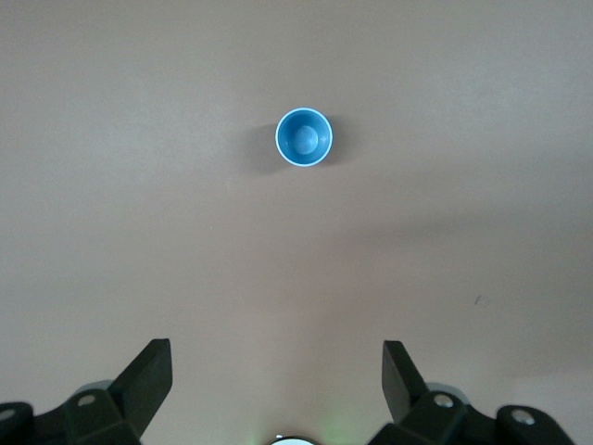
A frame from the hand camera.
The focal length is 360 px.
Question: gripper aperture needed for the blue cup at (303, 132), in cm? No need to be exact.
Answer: 9 cm

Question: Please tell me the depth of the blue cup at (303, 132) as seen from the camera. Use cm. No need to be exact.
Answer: 57 cm

